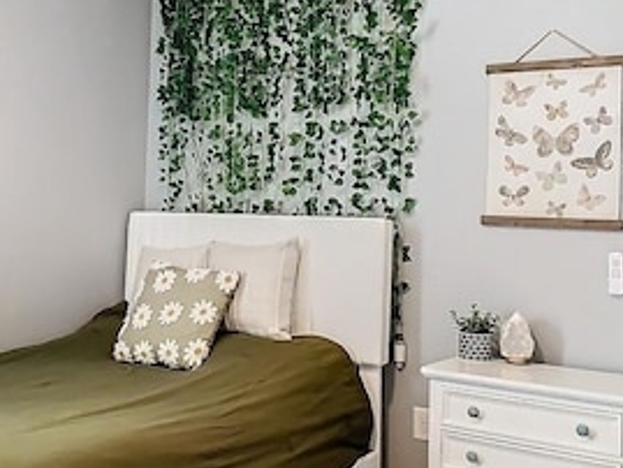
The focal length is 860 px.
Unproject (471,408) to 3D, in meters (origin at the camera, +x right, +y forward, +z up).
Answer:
(0.53, 3.05, -0.60)

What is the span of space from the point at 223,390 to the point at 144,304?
736 mm

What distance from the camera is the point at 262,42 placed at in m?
4.01

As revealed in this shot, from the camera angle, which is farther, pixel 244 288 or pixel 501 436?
pixel 244 288

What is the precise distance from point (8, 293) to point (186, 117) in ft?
4.12

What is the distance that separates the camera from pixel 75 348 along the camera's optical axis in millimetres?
3516

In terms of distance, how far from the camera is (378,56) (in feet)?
12.2

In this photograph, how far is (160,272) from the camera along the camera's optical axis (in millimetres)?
3623

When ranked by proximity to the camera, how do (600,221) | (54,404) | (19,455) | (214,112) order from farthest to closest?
(214,112) > (600,221) > (54,404) > (19,455)

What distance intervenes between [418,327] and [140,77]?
1.88 meters

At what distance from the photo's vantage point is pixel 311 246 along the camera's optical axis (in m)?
3.68

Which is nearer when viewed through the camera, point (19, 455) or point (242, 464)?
point (19, 455)

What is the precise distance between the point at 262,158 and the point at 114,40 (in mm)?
958

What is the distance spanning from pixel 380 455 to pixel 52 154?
194 cm

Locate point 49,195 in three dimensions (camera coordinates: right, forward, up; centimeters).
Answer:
(-119, 379, 17)

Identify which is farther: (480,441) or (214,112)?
(214,112)

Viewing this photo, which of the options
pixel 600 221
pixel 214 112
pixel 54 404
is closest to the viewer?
pixel 54 404

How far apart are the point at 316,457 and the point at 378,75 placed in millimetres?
1620

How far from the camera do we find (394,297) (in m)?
3.65

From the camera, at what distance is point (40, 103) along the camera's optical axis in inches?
147

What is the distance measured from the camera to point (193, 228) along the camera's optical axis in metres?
3.96

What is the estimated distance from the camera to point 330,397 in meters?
3.23

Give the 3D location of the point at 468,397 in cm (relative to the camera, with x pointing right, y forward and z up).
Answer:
(52, 306, -56)
